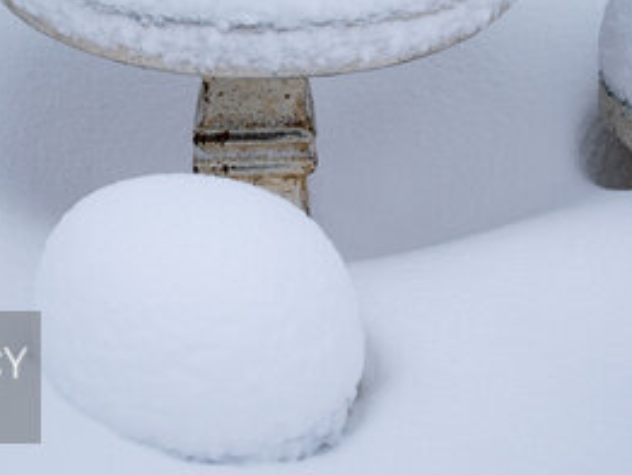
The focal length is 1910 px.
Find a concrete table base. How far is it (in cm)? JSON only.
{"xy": [259, 133], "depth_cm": 330.5}
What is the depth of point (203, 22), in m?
2.904
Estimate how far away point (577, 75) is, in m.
3.736
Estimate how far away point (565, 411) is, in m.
2.716
